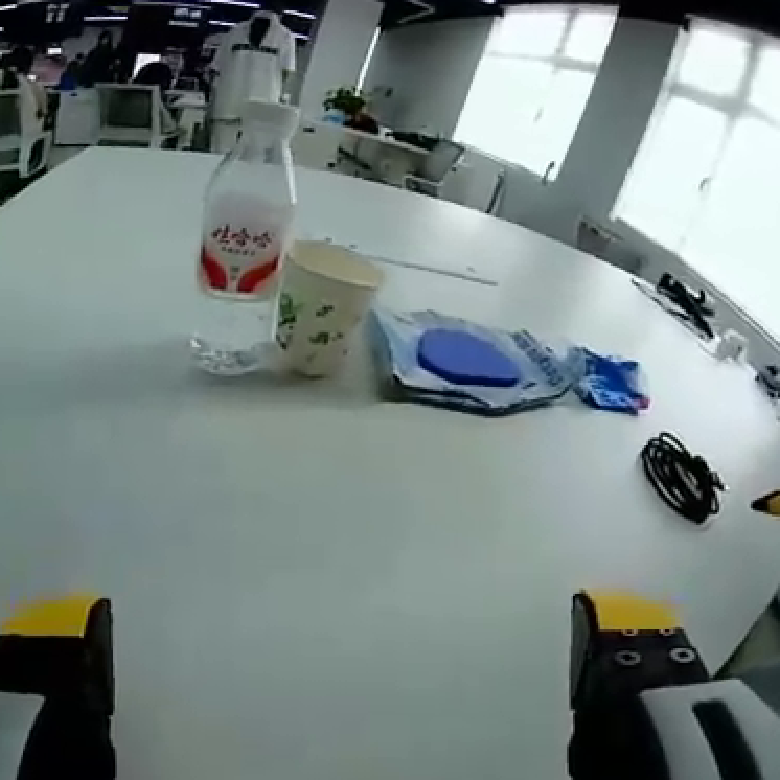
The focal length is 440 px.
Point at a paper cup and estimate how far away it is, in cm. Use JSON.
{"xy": [331, 285], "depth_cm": 26.3}
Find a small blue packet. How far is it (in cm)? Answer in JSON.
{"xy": [540, 375], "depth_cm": 40.0}
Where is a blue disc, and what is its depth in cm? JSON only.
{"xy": [461, 358], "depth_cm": 37.5}
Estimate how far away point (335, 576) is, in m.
0.201
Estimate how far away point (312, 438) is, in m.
0.270
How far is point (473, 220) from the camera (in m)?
1.001
